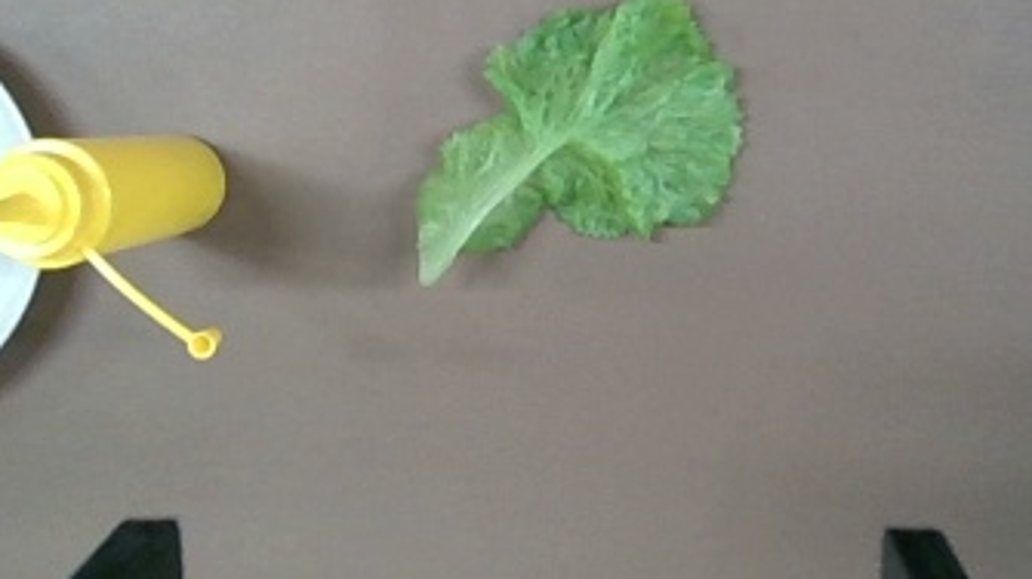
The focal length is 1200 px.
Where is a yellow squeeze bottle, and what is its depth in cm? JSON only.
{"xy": [63, 201], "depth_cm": 42.1}
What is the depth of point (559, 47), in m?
0.567
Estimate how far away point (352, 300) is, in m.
0.576
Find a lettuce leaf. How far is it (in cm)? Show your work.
Location: (617, 133)
Endpoints: (439, 158), (734, 95)
Apparent size = √((734 - 439)² + (158 - 95)²) = 302 px
Actual size ≈ 14.3 cm
Distance = focal length × actual size / apparent size = 1200 × 14.3 / 302 = 56.8 cm
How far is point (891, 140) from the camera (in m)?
0.575
